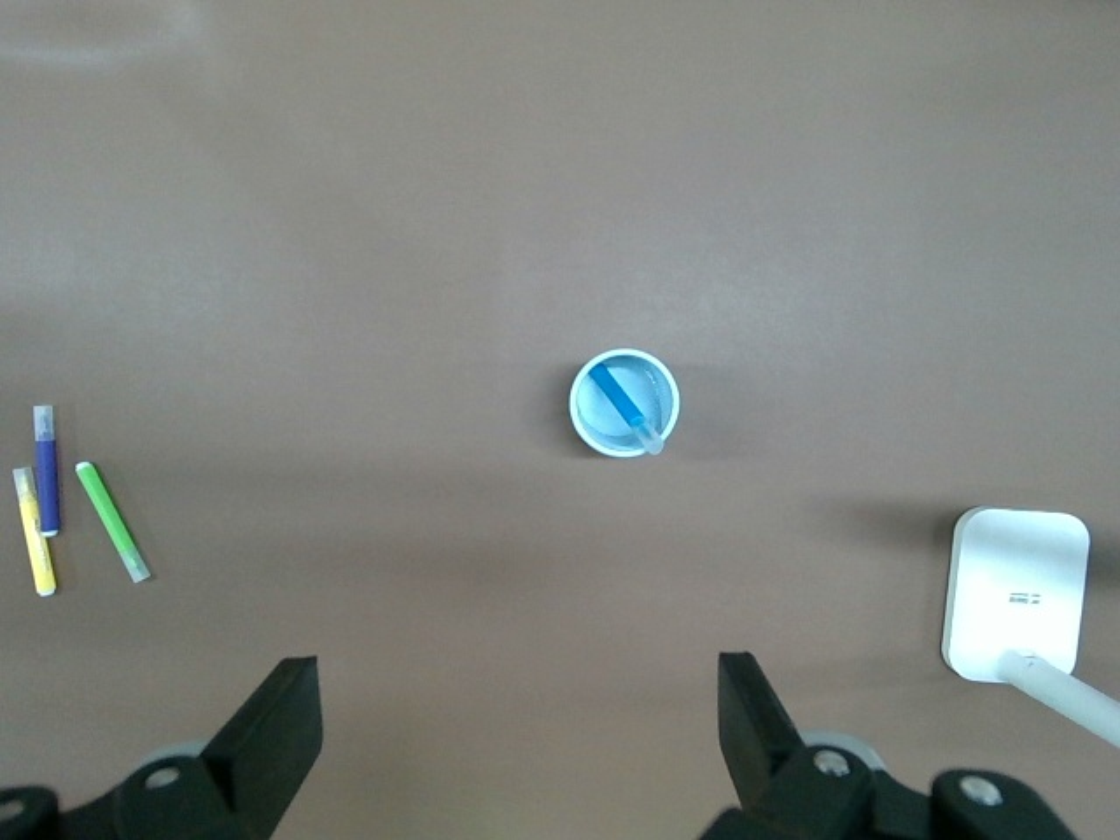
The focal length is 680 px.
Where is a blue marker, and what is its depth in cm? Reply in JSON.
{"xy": [651, 441], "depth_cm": 55.9}
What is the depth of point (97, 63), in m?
0.649
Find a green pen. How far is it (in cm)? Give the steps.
Position in the image: (88, 473)
Edge pixels: (82, 462), (143, 580)
Size in pixels = sqrt((143 - 82)**2 + (580 - 462)**2) = 133 px
Actual size ~ 13.3 cm
Distance from the camera = focal length * actual size / size in pixels = 680 * 13.3 / 133 = 68.0 cm
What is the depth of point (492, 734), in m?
0.687
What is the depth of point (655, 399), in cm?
63.3
